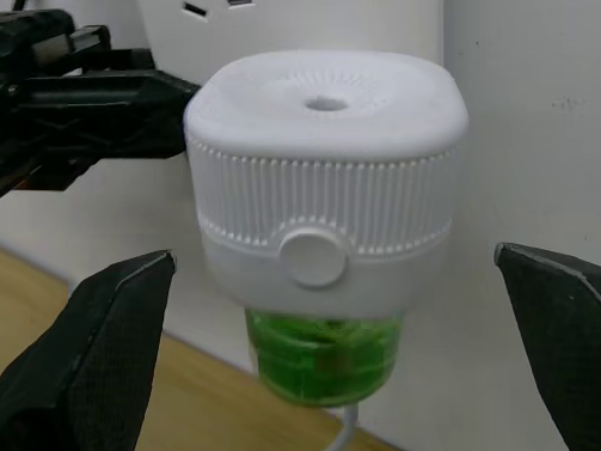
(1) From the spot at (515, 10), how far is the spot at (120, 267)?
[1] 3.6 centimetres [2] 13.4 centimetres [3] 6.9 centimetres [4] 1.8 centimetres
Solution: [2] 13.4 centimetres
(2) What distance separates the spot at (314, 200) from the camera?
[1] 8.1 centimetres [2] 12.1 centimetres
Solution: [1] 8.1 centimetres
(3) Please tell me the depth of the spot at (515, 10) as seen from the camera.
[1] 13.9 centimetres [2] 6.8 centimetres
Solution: [1] 13.9 centimetres
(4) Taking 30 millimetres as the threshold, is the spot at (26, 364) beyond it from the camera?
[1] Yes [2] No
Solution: [1] Yes
